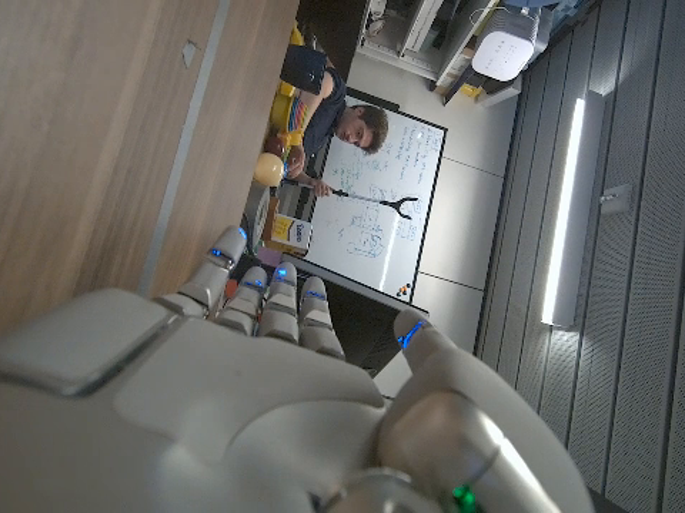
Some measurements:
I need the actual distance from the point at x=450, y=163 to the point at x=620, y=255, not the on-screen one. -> around 3.9ft
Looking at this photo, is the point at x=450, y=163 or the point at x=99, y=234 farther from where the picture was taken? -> the point at x=450, y=163
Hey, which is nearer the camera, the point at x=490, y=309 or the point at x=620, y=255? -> the point at x=620, y=255
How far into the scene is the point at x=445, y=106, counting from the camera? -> around 7.8ft
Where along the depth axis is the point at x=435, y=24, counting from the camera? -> around 6.7ft
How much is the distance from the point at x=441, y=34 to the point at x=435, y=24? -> around 0.3ft
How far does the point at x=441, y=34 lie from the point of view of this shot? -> around 6.9ft
